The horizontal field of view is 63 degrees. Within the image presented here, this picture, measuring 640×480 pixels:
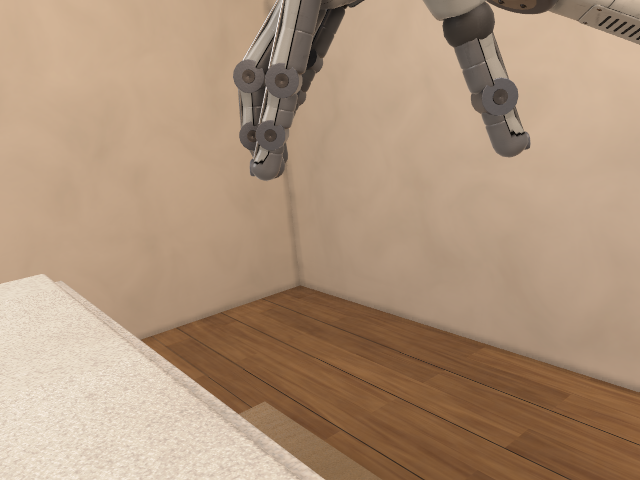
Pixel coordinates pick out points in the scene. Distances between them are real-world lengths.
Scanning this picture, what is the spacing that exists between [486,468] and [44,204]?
2.125m

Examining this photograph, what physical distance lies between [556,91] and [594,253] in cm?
58.5

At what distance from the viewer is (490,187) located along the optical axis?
2111 millimetres

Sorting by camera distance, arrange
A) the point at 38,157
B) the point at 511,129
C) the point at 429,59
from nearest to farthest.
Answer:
the point at 511,129 → the point at 429,59 → the point at 38,157

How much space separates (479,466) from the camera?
153.9 centimetres

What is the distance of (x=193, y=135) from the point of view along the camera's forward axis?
110.18 inches

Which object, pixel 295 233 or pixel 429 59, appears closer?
pixel 429 59

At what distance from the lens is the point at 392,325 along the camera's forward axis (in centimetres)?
260.3

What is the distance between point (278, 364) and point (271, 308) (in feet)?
2.372

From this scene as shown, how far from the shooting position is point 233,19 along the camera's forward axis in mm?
2862

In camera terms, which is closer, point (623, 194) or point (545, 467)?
point (545, 467)

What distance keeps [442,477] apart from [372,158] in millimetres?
1550

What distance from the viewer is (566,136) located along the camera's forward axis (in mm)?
1826

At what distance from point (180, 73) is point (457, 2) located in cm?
272.5

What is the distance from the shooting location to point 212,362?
94.45 inches

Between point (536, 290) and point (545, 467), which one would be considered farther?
point (536, 290)

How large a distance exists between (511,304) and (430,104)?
91.5cm

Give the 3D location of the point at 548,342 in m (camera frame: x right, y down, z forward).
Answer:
(0.905, 0.406, 2.061)

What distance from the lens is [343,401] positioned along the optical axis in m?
1.962

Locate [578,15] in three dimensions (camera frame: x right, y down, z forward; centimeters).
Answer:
(23.3, -20.2, 46.9)

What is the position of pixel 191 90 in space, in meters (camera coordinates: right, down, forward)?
(-0.682, -0.793, 2.761)

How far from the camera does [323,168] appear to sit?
2923 mm

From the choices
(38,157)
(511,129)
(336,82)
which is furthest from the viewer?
(336,82)
